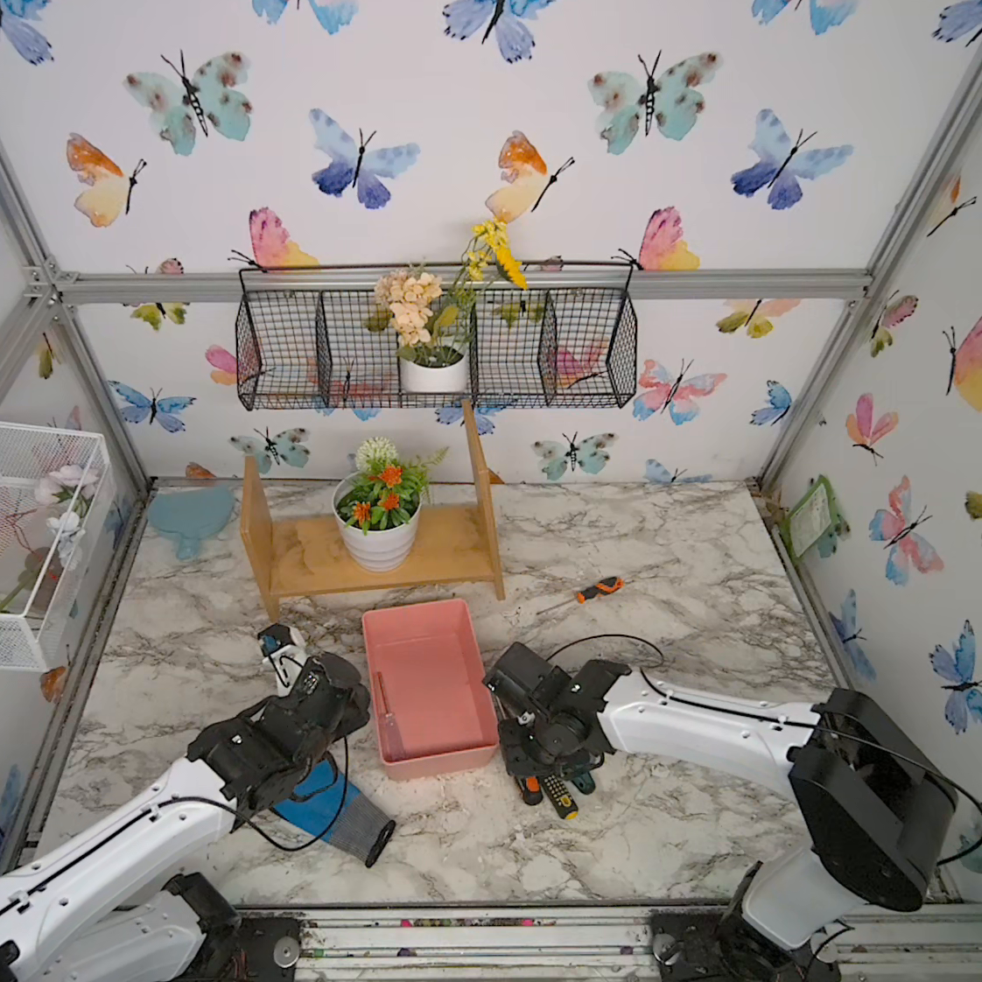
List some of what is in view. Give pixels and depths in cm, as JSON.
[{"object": "wooden desktop shelf", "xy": [297, 554], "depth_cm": 103.5}, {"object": "white pot orange flowers", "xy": [378, 504], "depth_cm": 90.0}, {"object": "artificial white flower stem", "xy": [65, 550], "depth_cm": 71.0}]
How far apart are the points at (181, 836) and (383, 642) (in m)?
0.522
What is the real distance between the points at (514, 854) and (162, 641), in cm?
60.2
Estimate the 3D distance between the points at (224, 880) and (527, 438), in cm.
83.4
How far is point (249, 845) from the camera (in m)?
0.831
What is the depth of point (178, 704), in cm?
95.7
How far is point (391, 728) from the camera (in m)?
0.923
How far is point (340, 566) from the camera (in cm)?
102.3
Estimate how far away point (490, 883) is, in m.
0.805
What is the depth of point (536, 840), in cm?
83.7
